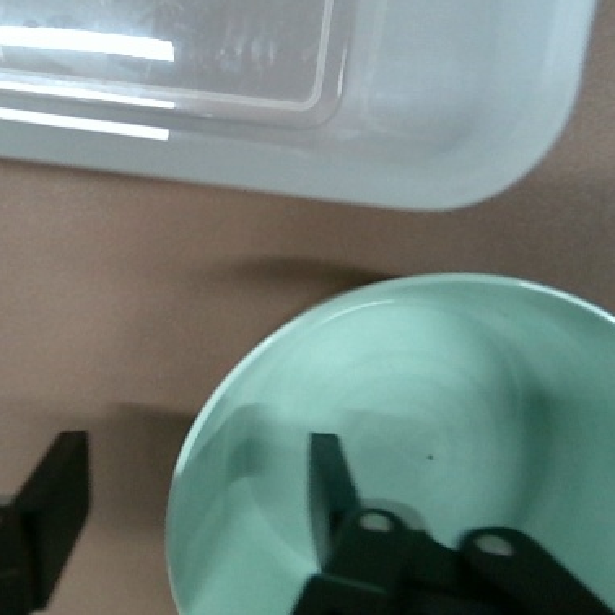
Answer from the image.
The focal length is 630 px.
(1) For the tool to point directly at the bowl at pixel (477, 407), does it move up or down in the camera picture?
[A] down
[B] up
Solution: B
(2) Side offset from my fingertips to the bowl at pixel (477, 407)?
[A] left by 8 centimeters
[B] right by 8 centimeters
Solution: B
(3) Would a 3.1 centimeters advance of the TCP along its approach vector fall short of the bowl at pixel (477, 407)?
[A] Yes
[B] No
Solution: B
